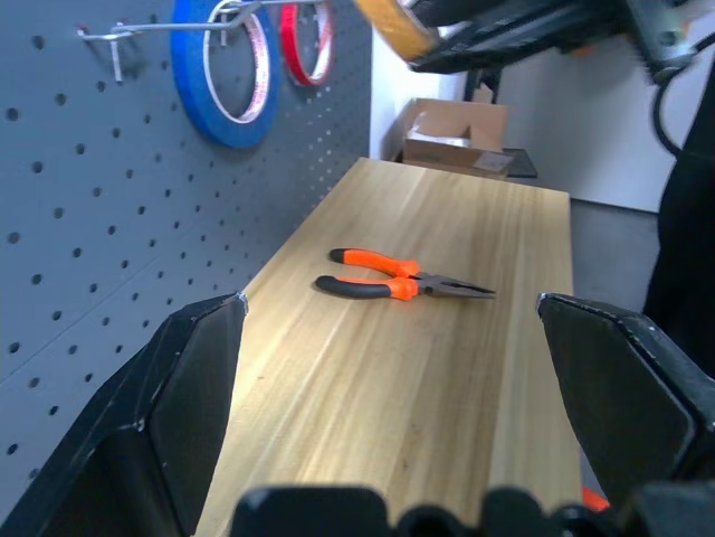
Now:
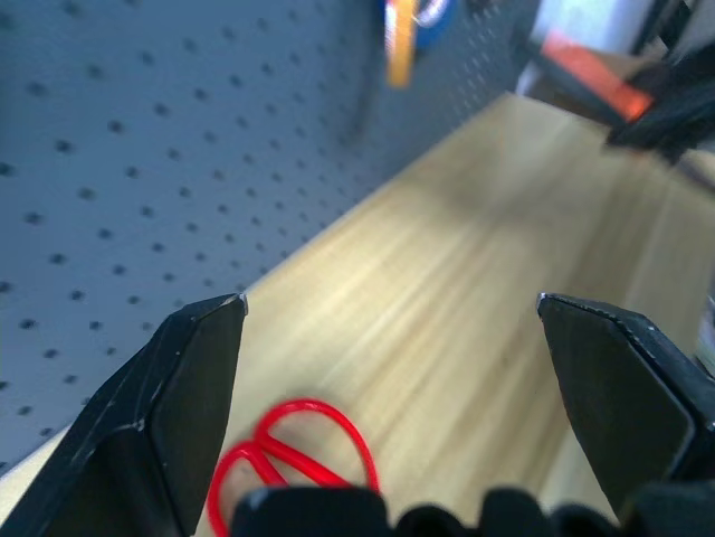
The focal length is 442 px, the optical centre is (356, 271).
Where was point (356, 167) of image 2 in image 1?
[213, 278]
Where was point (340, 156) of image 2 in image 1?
[189, 274]
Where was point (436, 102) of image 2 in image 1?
[288, 187]
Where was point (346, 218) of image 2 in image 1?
hidden
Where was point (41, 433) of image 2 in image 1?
out of view
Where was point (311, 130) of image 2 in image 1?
[143, 261]
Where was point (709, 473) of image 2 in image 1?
on the gripper
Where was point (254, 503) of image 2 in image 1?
on the gripper
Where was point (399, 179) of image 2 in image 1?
[268, 270]
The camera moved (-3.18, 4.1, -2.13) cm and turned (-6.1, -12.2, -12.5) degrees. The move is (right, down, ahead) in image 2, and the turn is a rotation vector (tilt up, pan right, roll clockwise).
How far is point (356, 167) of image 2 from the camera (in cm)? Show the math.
Match in image 1: (213, 278)
Lens distortion: small
With the camera's turn undone = (213, 278) rotated by (6.1, 12.2, 12.5) degrees = (317, 212)
Disparity in y = 212 - 167 = 45 px
Pixels from centre = 212 - 271 = -59 px
Depth = (focal length * move down - pixels from centre * move ahead) / disparity = (442 * 4.1 - (-59) * (-2.13)) / 45 = (1812.2 - 125.67) / 45 = 1686.53 / 45 = 37.5 cm
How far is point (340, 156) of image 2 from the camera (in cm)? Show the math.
Match in image 1: (189, 274)
Lens distortion: small
With the camera's turn undone = (189, 274) rotated by (6.1, 12.2, 12.5) degrees = (296, 203)
Disparity in y = 203 - 156 = 47 px
Pixels from centre = 203 - 271 = -68 px
Depth = (focal length * move down - pixels from centre * move ahead) / disparity = (442 * 4.1 - (-68) * (-2.13)) / 47 = (1812.2 - 144.84) / 47 = 1667.36 / 47 = 35.5 cm
